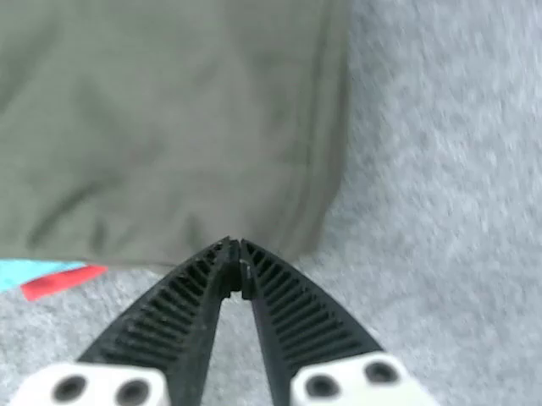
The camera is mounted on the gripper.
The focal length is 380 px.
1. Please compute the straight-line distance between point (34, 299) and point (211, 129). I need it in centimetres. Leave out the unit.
14.2
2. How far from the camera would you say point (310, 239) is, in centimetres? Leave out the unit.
22.9
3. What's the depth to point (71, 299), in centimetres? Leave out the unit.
22.3
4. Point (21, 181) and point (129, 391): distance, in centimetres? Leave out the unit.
15.8
